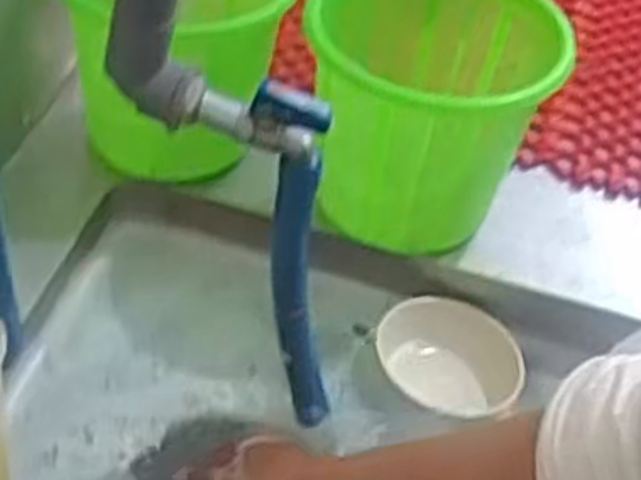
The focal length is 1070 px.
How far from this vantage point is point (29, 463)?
63.2 centimetres

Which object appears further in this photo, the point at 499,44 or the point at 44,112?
the point at 44,112

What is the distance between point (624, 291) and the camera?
0.723 metres

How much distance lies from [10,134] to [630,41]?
0.528 m

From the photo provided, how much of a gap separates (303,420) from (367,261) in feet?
0.528

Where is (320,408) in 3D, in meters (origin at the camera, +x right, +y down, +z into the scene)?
(-0.001, 0.098, 0.635)

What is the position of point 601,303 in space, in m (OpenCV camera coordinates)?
(0.179, 0.040, 0.711)

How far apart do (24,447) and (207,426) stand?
111 mm

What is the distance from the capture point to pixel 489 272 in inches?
28.63

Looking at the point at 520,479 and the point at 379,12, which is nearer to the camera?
the point at 520,479

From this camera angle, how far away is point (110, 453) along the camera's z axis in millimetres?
645

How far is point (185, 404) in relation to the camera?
673mm

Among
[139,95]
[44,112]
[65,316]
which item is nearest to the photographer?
[139,95]

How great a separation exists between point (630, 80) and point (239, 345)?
408mm

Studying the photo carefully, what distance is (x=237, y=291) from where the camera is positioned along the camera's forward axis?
2.491 feet

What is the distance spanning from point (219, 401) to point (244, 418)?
0.020m

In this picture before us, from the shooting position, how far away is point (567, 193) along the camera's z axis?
803mm

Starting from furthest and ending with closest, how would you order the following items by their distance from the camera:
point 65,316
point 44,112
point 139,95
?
point 44,112 → point 65,316 → point 139,95

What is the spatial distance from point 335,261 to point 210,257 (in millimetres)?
89

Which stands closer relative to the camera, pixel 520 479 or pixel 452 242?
pixel 520 479

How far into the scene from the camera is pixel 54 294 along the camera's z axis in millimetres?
713

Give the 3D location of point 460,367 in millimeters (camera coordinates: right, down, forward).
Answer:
(94, 86, 741)

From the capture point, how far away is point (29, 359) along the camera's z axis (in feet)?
2.199
